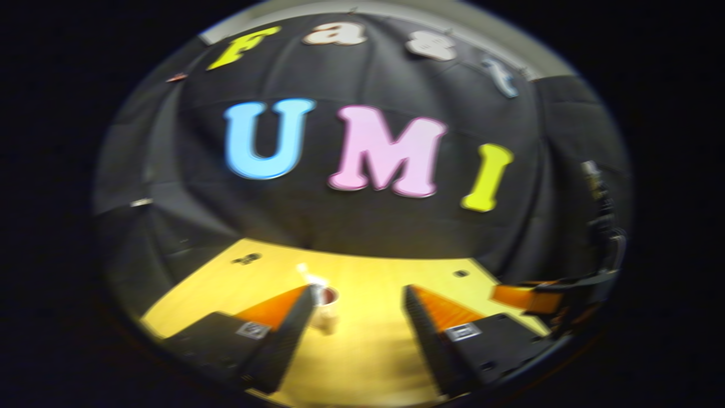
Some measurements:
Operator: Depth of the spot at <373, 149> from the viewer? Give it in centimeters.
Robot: 55.6
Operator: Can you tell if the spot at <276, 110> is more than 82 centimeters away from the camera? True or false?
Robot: False.
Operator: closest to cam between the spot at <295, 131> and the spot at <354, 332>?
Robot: spot at <354, 332>
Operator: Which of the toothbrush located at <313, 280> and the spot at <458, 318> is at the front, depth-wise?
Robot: spot at <458, 318>
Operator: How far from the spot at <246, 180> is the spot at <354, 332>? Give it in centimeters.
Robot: 65.7
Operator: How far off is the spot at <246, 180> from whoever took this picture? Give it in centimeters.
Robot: 56.6
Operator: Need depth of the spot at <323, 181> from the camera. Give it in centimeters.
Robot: 59.2
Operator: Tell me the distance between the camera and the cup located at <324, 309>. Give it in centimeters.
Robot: 31.3
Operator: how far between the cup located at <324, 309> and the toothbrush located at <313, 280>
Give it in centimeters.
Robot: 7.9
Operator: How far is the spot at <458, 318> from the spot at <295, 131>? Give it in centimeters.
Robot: 62.0
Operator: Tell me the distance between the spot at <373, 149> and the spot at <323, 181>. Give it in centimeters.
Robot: 20.4
